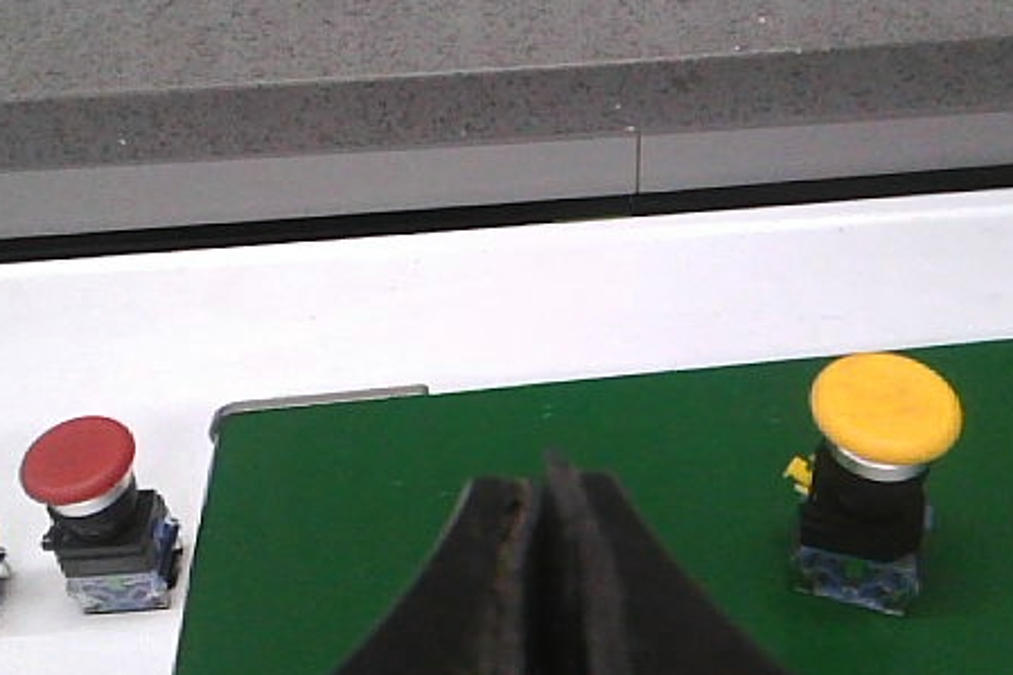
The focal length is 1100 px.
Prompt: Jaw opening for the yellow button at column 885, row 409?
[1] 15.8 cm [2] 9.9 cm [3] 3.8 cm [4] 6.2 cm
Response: [3] 3.8 cm

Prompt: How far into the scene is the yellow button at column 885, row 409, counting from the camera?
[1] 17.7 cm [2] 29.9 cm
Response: [2] 29.9 cm

